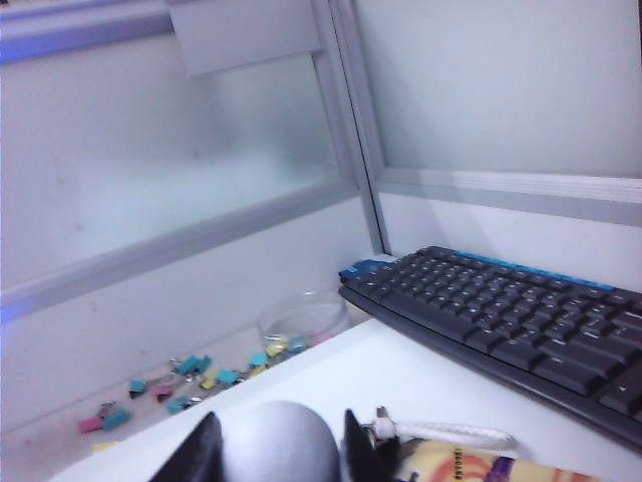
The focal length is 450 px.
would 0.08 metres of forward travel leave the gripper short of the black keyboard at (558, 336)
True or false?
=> True.
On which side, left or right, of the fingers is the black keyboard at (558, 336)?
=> Right.
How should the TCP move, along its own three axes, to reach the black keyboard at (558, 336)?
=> Right: 0.166 metres, down: 0.143 metres, forward: 0.178 metres.
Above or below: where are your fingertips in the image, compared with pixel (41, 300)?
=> Below.
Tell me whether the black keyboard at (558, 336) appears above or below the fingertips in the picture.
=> Above.
